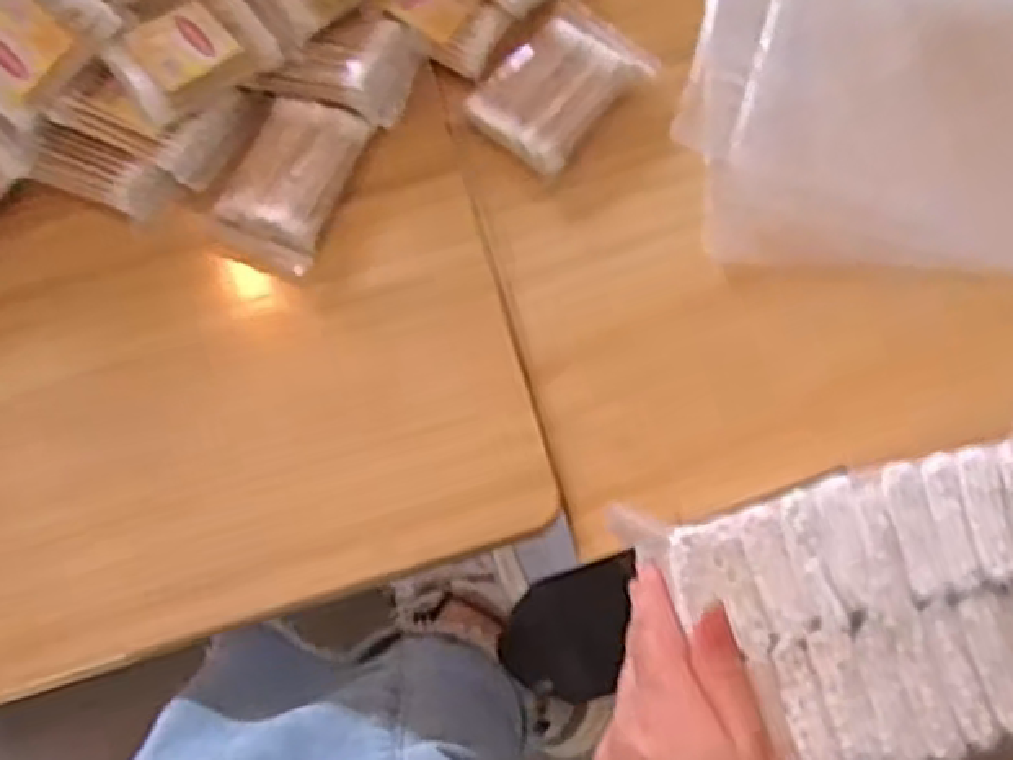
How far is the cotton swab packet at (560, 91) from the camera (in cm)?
58.3
